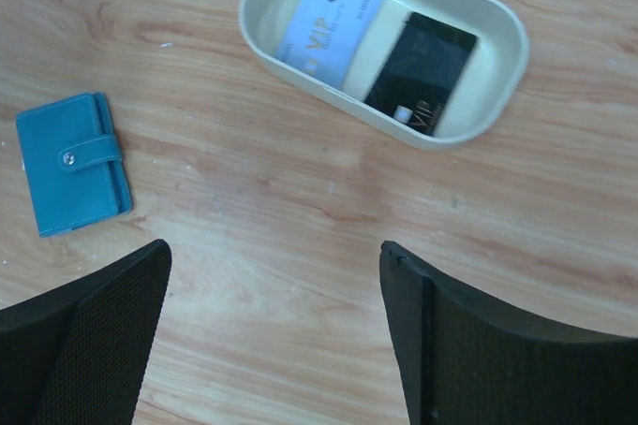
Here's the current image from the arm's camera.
**Going by the picture, should the tray near 497,97 be shifted left or right to make it more off-centre?
(a) left
(b) right**
(b) right

**Suppose a sheet of paper hides the photo's right half. Would most of the black card near 420,69 be hidden?
(a) yes
(b) no**
(a) yes

